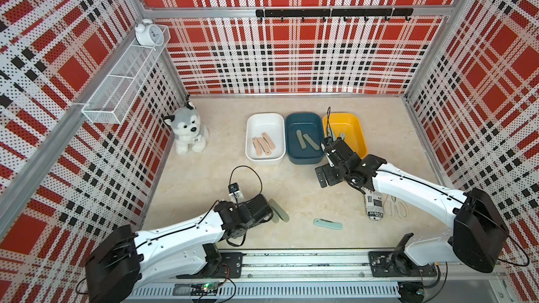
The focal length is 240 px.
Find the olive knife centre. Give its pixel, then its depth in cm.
(299, 133), 107.6 cm
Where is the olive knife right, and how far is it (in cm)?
(316, 146), 103.2 cm
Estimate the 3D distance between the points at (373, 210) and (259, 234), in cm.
40.9
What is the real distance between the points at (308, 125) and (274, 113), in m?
0.16
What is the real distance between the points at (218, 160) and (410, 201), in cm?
74.6
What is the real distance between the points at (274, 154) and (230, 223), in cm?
48.4
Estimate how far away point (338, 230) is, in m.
0.83
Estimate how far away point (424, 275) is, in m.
0.72
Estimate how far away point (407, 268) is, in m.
0.65
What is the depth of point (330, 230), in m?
0.83
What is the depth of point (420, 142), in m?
1.06
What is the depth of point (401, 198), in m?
0.53
